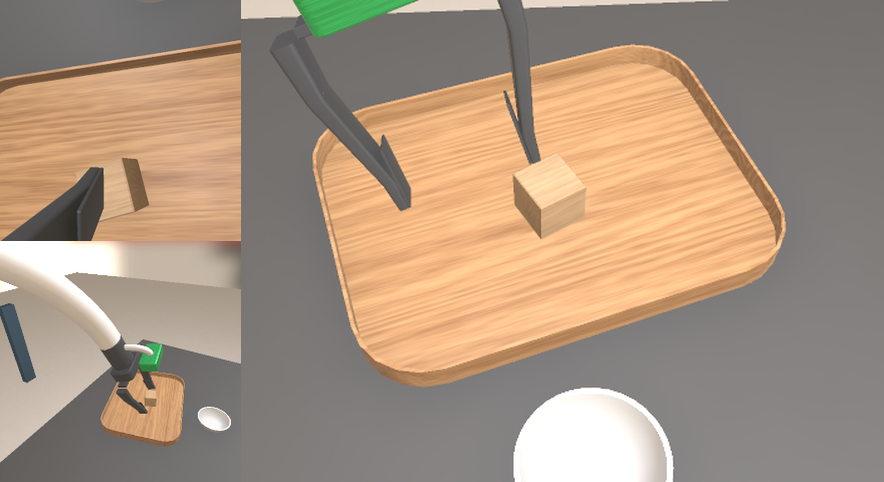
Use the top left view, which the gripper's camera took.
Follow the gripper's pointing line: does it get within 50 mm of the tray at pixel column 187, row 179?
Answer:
Yes
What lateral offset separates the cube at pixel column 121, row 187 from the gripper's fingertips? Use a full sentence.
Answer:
The side-to-side move that centers the gripper on the cube at pixel column 121, row 187 is 33 mm left.
